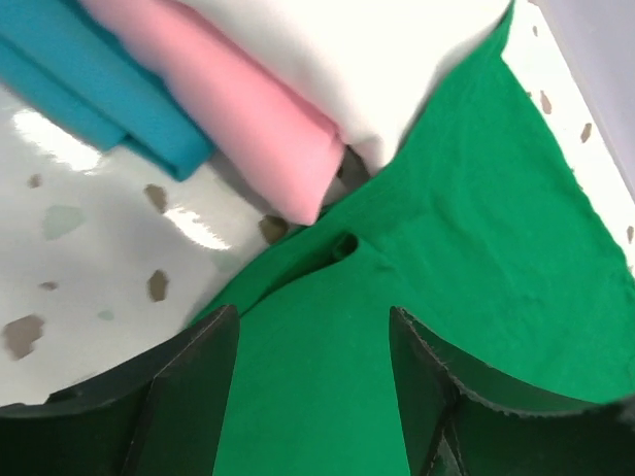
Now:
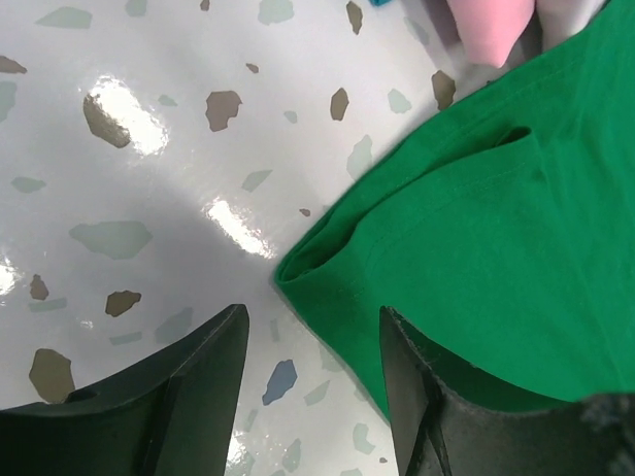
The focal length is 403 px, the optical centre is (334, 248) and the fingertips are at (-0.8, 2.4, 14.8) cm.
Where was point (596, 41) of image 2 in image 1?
[416, 156]
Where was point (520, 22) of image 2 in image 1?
[323, 180]
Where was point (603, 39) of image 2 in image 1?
[426, 144]
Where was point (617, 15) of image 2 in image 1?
[438, 116]
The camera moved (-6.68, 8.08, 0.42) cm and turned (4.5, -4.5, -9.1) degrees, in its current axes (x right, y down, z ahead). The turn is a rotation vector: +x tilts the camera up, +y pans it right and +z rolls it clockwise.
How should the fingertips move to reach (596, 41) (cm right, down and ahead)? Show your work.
In image 1: (416, 156)
Lens distortion: small
Without the rotation = (416, 156) rotated by (-4.5, 4.5, 9.1) degrees = (459, 204)
Parallax in y = 204 - 41 = 163 px
Pixels from centre = 204 - 248 = -44 px
Depth = (focal length * move down - pixels from centre * move ahead) / parallax = (403 * 8.08 - (-44) * 0.42) / 163 = (3256.24 - (-18.48)) / 163 = 3274.72 / 163 = 20.1 cm
Right of the camera ~ 13.3 cm
Down from the camera ~ -10.5 cm
Offset = (right, down, depth) - fingertips = (13.3, -10.5, 20.1) - (-0.8, 2.4, 14.8) = (14.1, -12.9, 5.3) cm
Between the fingers? no
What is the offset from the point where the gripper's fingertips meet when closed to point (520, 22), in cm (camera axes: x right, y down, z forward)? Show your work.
In image 1: (323, 180)
Lens distortion: small
Without the rotation = (323, 180) rotated by (-4.5, 4.5, 9.1) degrees = (363, 214)
Parallax in y = 214 - 22 = 192 px
Pixels from centre = 214 - 248 = -34 px
Depth = (focal length * move down - pixels from centre * move ahead) / parallax = (403 * 8.08 - (-34) * 0.42) / 192 = (3256.24 - (-14.28)) / 192 = 3270.52 / 192 = 17.0 cm
Right of the camera ~ 7.9 cm
Down from the camera ~ -9.7 cm
Offset = (right, down, depth) - fingertips = (7.9, -9.7, 17.0) - (-0.8, 2.4, 14.8) = (8.7, -12.1, 2.2) cm
Between the fingers? no
